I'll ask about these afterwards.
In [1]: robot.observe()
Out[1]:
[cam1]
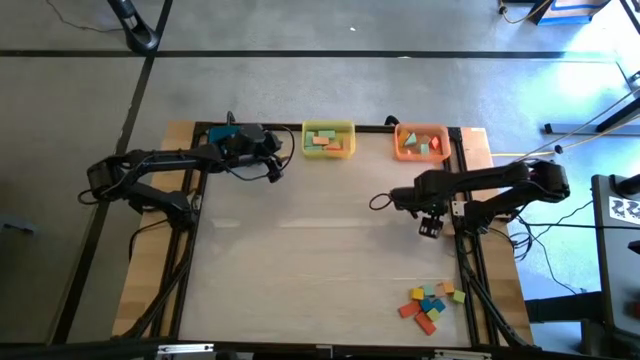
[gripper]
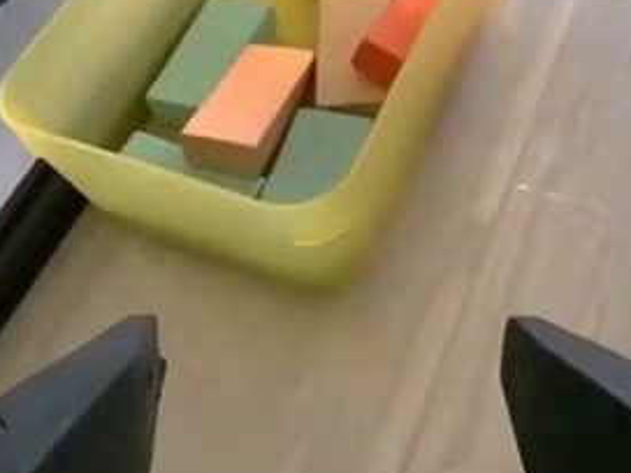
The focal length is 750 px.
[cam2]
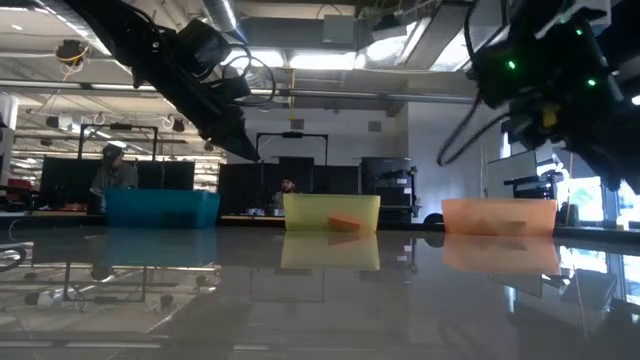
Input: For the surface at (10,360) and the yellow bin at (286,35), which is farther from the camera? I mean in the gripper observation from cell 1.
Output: yellow bin at (286,35)
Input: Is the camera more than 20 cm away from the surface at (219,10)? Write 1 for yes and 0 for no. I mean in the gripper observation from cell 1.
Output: 1
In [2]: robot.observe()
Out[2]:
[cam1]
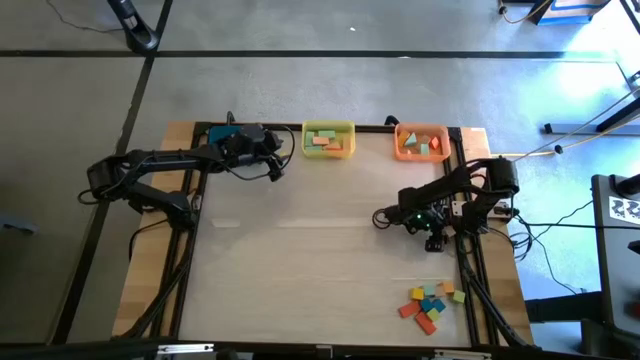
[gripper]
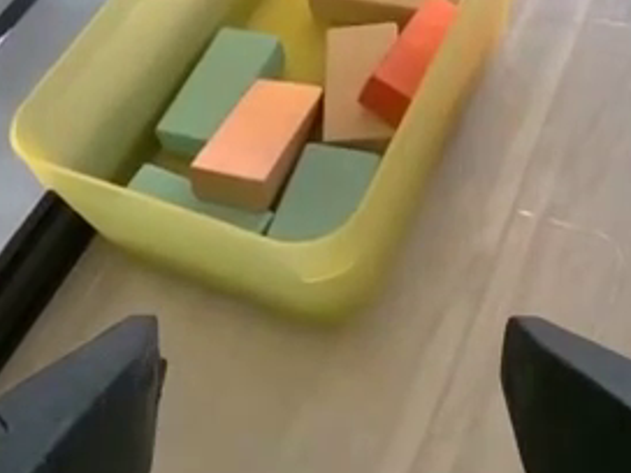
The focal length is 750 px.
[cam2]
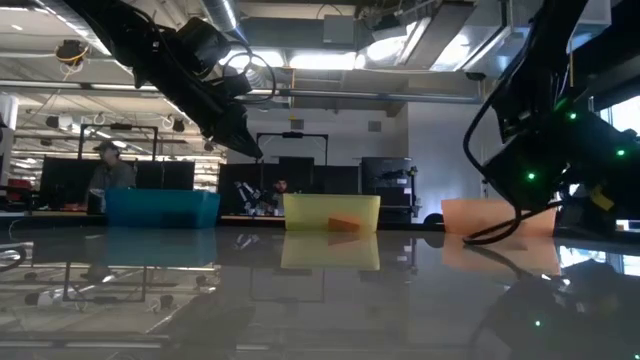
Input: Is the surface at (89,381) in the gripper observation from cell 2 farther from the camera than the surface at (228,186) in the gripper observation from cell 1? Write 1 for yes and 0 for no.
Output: 0
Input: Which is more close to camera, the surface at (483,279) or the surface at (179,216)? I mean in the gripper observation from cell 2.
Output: surface at (179,216)
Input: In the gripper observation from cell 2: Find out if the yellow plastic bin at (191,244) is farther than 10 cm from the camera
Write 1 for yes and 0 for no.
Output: 1
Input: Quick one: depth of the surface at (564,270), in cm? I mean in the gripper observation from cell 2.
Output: 25.7
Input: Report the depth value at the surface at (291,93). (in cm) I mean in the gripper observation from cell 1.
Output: 27.4
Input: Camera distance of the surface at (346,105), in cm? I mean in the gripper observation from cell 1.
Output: 27.5
